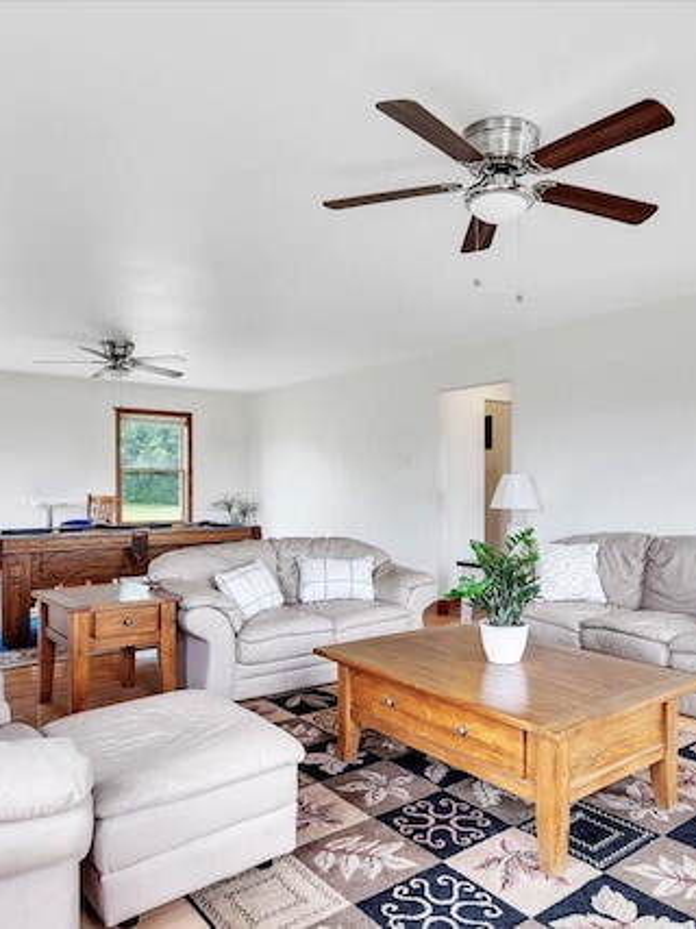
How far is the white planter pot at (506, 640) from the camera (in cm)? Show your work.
Endpoints: (481, 642), (527, 642)
Physical span ≈ 19.4 cm
Apparent span = 527 − 481 = 46 px
Focal length ≈ 700 px
Depth = focal length × physical span ÷ apparent span = 700 × 19.4 ÷ 46 = 295.2 cm
